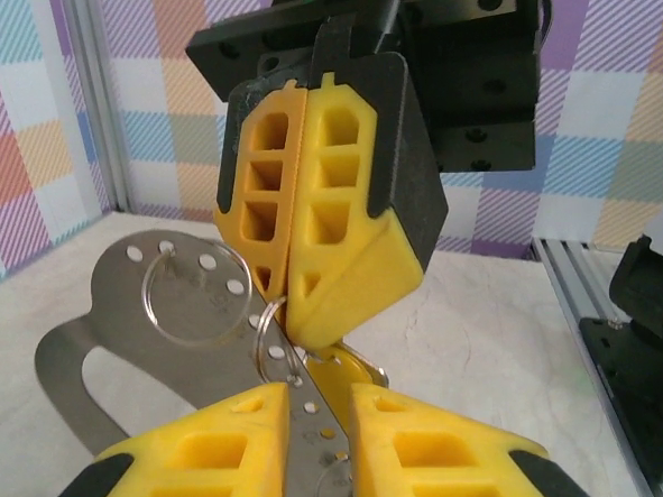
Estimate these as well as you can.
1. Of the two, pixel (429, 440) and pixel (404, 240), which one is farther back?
pixel (404, 240)
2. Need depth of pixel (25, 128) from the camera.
approx. 0.620 m
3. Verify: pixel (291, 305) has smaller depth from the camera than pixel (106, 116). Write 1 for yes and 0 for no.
1
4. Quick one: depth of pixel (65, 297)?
approx. 0.535 m
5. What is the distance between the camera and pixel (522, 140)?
approx. 0.136 m
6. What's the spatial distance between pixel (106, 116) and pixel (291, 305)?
approx. 0.779 m
